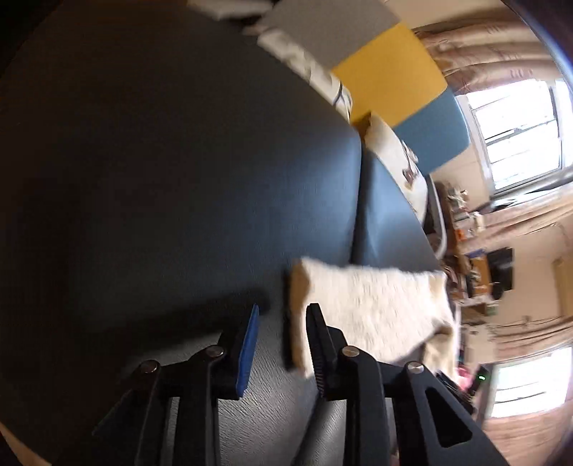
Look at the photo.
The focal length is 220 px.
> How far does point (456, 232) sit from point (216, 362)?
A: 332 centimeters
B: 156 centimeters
B
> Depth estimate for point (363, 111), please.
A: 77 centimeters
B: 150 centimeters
A
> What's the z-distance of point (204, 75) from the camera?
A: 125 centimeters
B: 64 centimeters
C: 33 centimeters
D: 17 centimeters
D
